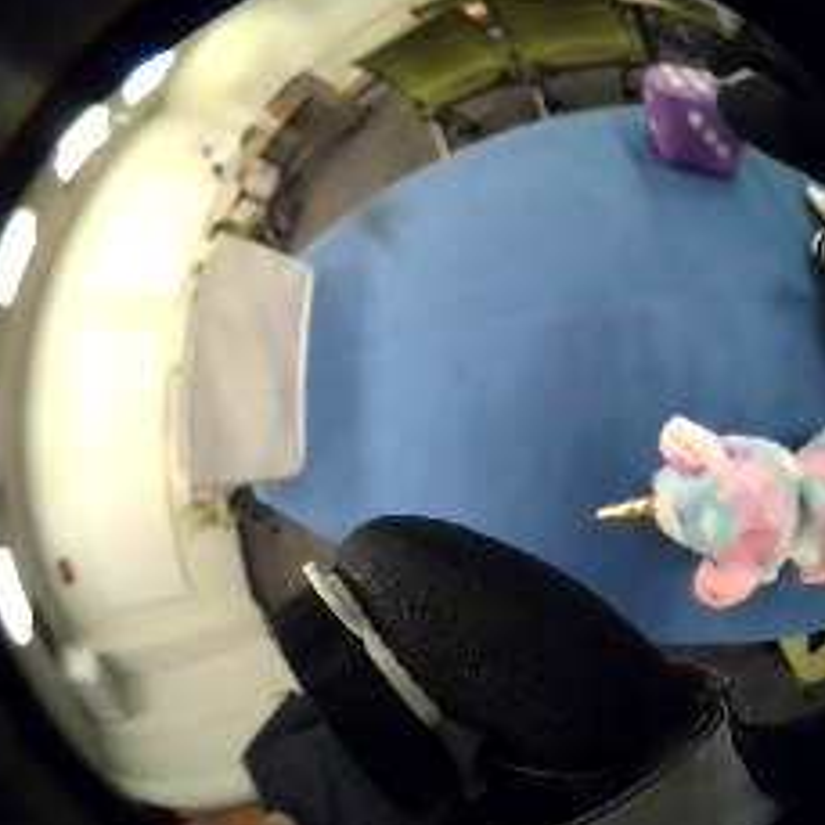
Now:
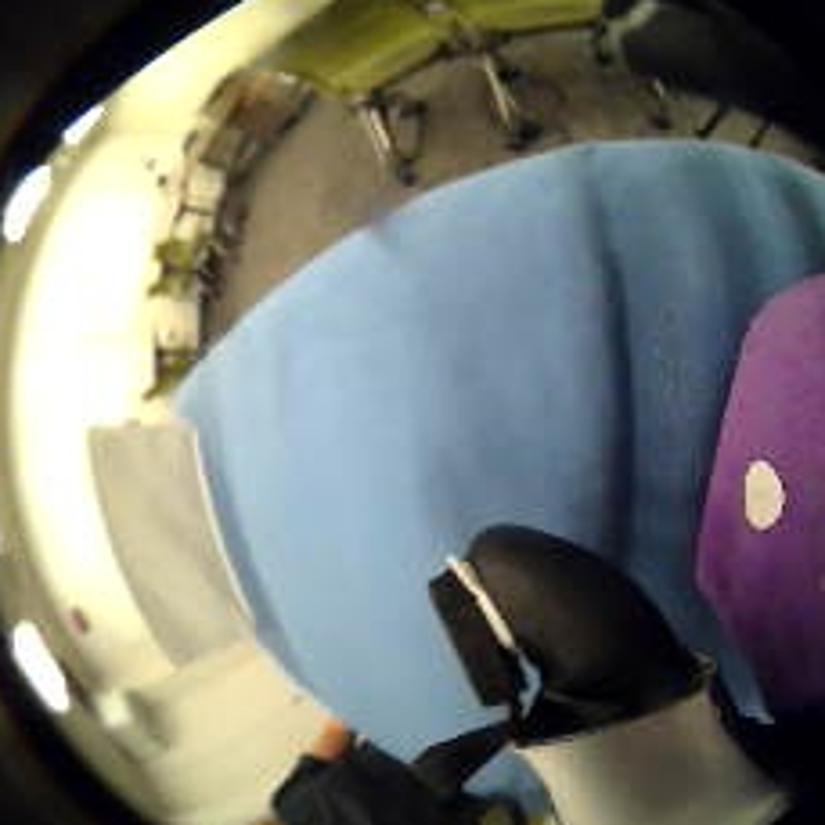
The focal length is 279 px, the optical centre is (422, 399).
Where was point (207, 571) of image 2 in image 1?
[280, 393]
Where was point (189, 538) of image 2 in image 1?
[275, 355]
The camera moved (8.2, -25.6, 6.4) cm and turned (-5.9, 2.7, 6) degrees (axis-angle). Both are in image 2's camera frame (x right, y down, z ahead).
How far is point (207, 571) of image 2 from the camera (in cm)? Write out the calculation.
In image 1: (280, 393)
Lens distortion: too large to triangulate
Depth by eye: about 27.5 cm
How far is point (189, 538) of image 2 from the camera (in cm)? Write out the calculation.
In image 1: (275, 355)
Lens distortion: too large to triangulate
Depth by eye: about 26.9 cm
